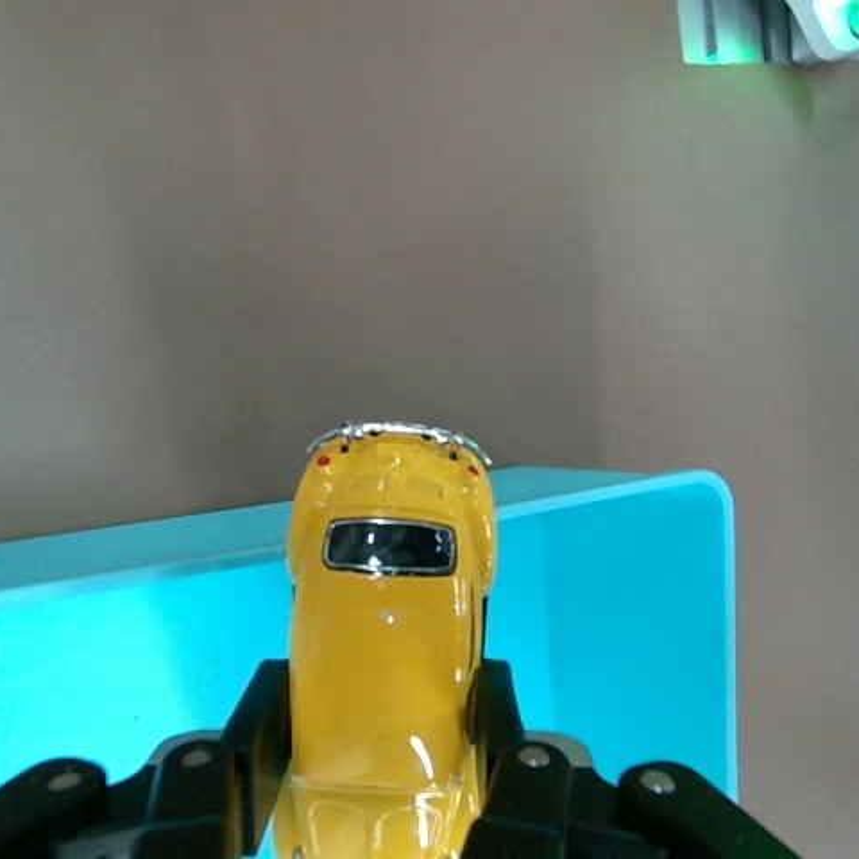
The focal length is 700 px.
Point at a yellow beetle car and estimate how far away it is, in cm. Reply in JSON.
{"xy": [394, 510], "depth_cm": 14.1}
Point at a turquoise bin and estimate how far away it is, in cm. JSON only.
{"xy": [92, 645], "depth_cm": 24.0}
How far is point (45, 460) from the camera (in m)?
0.228
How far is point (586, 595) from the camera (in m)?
0.284
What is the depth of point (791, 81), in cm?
35.2
